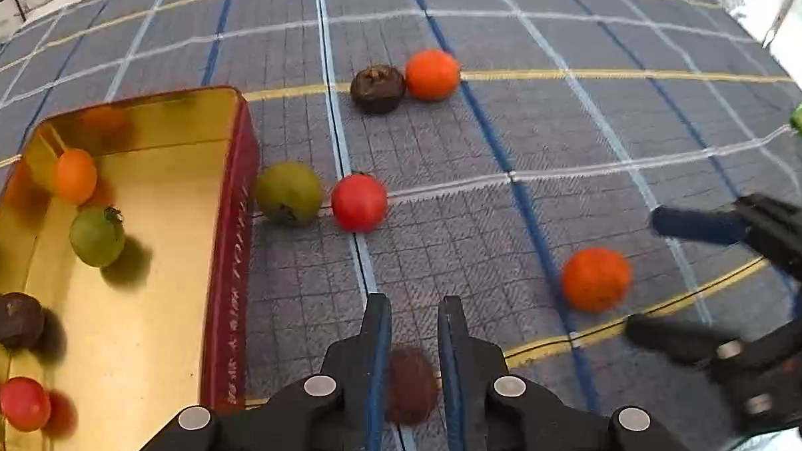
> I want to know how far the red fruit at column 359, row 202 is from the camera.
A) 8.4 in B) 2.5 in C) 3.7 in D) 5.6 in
A) 8.4 in
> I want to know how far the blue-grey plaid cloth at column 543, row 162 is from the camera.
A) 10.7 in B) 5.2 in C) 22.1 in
A) 10.7 in
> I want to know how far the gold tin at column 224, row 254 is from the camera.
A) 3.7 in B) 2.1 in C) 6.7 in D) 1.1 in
C) 6.7 in
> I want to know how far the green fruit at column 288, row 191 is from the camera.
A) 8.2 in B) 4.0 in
A) 8.2 in
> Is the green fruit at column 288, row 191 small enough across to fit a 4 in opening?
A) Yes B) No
A) Yes
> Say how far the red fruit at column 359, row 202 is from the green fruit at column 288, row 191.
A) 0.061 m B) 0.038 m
B) 0.038 m
